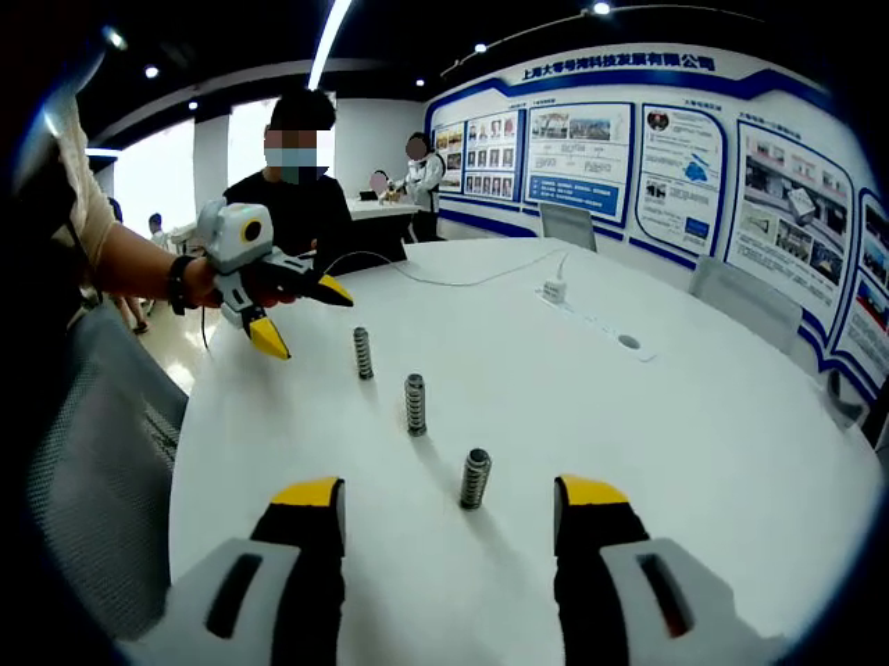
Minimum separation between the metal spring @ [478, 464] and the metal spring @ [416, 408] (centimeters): 7
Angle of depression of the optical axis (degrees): 29
